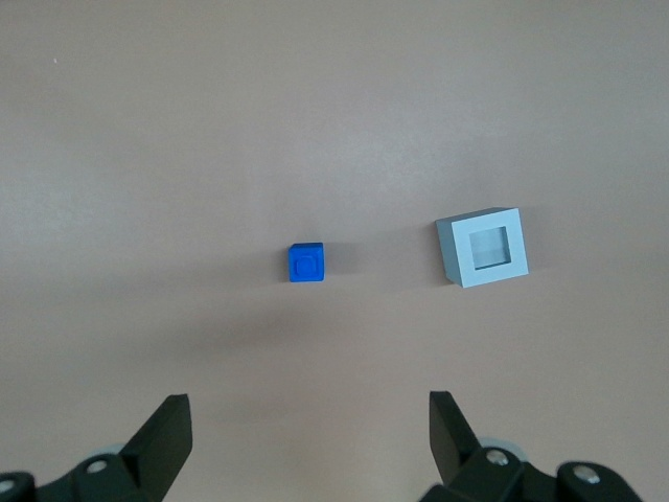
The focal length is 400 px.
Can the hand, opened 10 cm, get around the blue block at (305, 255)? Yes.
